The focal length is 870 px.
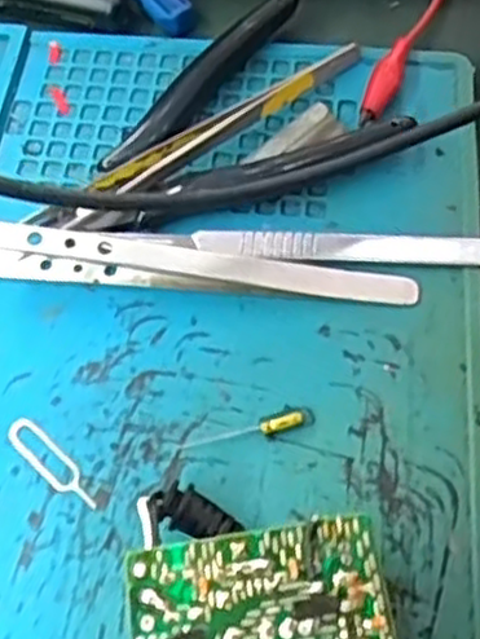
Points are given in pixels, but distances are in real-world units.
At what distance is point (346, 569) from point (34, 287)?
0.407 feet

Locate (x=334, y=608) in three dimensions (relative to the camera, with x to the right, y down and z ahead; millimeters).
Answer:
(21, 62, 202)

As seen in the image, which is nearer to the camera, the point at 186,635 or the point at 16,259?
the point at 186,635

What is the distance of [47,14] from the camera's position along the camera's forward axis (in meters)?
0.305

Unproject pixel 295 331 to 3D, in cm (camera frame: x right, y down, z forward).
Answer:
(1.6, 0.3, 25.9)

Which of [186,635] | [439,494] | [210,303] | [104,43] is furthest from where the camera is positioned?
[104,43]

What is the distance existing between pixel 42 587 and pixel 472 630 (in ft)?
0.354

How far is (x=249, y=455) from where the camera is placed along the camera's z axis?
24.5cm

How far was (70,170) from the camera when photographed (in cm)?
28.5

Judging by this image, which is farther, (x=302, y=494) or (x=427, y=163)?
(x=427, y=163)

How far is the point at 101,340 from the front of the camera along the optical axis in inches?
10.23

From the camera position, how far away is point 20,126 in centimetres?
29.4

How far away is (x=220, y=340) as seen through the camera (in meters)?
0.258

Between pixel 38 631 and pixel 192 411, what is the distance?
66mm

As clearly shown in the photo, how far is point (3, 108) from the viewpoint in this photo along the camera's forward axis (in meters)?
0.294

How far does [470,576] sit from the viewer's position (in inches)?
9.09

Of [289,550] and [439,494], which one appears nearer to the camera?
[289,550]

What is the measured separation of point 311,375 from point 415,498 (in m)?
0.043

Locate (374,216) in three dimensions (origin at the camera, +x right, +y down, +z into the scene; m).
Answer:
(0.042, -0.032, 0.270)

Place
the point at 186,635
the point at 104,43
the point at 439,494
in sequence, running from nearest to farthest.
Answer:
the point at 186,635
the point at 439,494
the point at 104,43

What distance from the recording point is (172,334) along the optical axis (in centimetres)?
26.0

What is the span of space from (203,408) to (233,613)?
2.50 inches

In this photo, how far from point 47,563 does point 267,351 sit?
80mm
